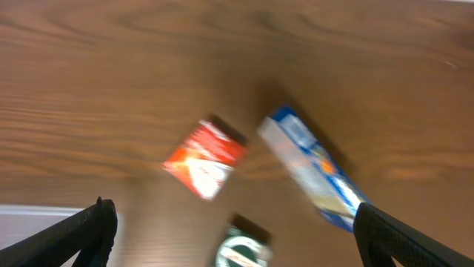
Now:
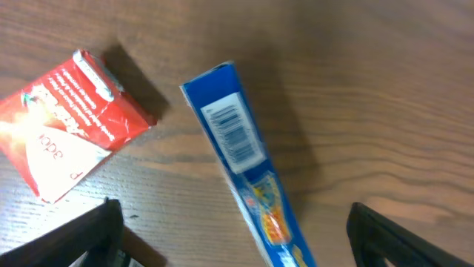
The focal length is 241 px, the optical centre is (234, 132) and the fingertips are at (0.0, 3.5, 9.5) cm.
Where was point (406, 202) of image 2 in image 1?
[412, 168]
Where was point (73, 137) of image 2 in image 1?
[214, 162]
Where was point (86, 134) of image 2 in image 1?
[220, 160]
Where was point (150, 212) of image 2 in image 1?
[252, 202]
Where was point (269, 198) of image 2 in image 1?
[322, 155]
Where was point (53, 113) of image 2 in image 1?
[202, 152]
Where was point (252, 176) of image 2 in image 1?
[310, 146]
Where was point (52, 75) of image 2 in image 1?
[194, 134]
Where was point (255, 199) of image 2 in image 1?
[315, 156]
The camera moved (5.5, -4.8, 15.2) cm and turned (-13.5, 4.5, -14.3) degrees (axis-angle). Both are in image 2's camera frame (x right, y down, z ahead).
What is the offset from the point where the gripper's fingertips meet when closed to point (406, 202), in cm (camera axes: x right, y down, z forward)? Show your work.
Match in image 1: (412, 168)
Lens distortion: small
With the camera's turn undone = (412, 168) rotated by (13.5, -4.5, 14.3) degrees = (374, 148)
Disparity in y = 148 - 202 = -54 px
Pixels from centre = 148 - 132 = 16 px
Depth = (focal length * move down - pixels from centre * move ahead) / disparity = (241 * (-4.8) - 16 * 15.2) / (-54) = (-1156.8 - 243.2) / (-54) = -1400 / (-54) = 25.9 cm
Right of the camera ≈ 18.7 cm
Down from the camera ≈ 7.6 cm
Offset = (right, down, depth) - fingertips = (18.7, 7.6, 25.9) - (0.0, 3.5, 9.5) = (18.7, 4.1, 16.4) cm
Is that point where the fingertips would close? no
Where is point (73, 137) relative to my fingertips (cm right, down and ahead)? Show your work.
Match in image 1: (214, 162)
Lens distortion: small
With the camera's turn undone = (214, 162) rotated by (13.5, -4.5, 14.3) degrees = (195, 97)
Disparity in x = 195 - 73 = 122 px
Pixels from centre = 195 - 234 = -39 px
Depth = (focal length * move right - pixels from centre * move ahead) / disparity = (241 * 5.5 - (-39) * 15.2) / 122 = (1325.5 - (-592.8)) / 122 = 1918.3 / 122 = 15.7 cm
Right of the camera = (x - centre x) * depth / focal length = (73 - 234) * 15.7 / 241 = -10.5 cm
Down from the camera = (y - centre y) * depth / focal length = (137 - 132) * 15.7 / 241 = 0.3 cm
Offset = (right, down, depth) - fingertips = (-10.5, 0.3, 15.7) - (0.0, 3.5, 9.5) = (-10.5, -3.2, 6.2) cm
Is that point where the fingertips would close? no
